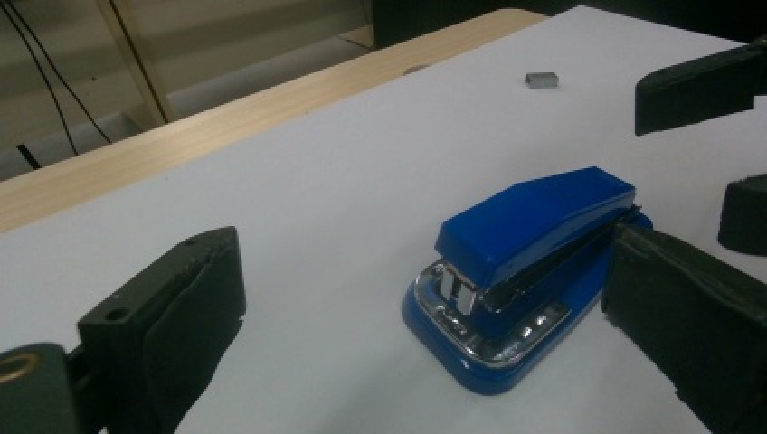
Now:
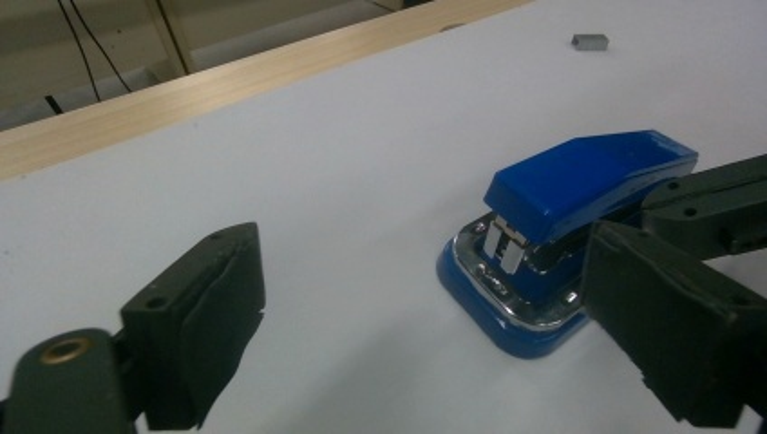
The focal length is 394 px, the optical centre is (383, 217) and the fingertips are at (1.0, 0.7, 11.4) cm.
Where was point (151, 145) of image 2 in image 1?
[123, 201]
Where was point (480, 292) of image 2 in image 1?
[441, 331]
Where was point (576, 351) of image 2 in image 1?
[534, 386]
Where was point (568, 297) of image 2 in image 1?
[523, 332]
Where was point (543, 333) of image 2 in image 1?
[503, 370]
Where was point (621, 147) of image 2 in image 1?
[561, 188]
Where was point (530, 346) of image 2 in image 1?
[492, 383]
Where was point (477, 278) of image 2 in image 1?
[438, 319]
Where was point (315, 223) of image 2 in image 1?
[283, 271]
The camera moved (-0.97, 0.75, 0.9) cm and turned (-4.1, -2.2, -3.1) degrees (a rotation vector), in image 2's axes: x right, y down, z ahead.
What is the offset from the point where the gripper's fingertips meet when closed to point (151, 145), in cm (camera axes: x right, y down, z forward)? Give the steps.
Same point in image 1: (123, 201)
Lens distortion: small
Without the rotation = (123, 201) rotated by (4.1, 2.2, 3.1) degrees = (145, 160)
Disparity in y = 160 - 145 = 15 px
Pixels from centre = 160 - 217 = -57 px
Depth = (focal length × move down - pixels from centre × move ahead) / disparity = (394 × 0.75 - (-57) × 0.9) / 15 = (295.5 - (-51.3)) / 15 = 346.8 / 15 = 23.1 cm
Right of the camera ≈ -13.8 cm
Down from the camera ≈ -4.2 cm
From the fingertips = (right, down, depth) - fingertips = (-13.8, -4.2, 23.1) - (1.0, 0.7, 11.4) = (-14.8, -4.9, 11.7) cm
Between the fingers? no
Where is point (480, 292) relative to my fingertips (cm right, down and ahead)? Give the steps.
Same point in image 1: (441, 331)
Lens distortion: small
Without the rotation = (441, 331) rotated by (4.1, 2.2, 3.1) degrees = (450, 305)
Disparity in x = 450 - 480 = -30 px
Pixels from centre = 450 - 383 = 67 px
Depth = (focal length × move right - pixels from centre × move ahead) / disparity = (394 × (-0.97) - 67 × 0.9) / (-30) = (-382.18 - 60.3) / (-30) = -442.48 / (-30) = 14.7 cm
Right of the camera = (x - centre x) × depth / focal length = (480 - 383) × 14.7 / 394 = 3.6 cm
Down from the camera = (y - centre y) × depth / focal length = (292 - 217) × 14.7 / 394 = 2.8 cm
From the fingertips = (right, down, depth) - fingertips = (3.6, 2.8, 14.7) - (1.0, 0.7, 11.4) = (2.6, 2.1, 3.3) cm
Between the fingers? no
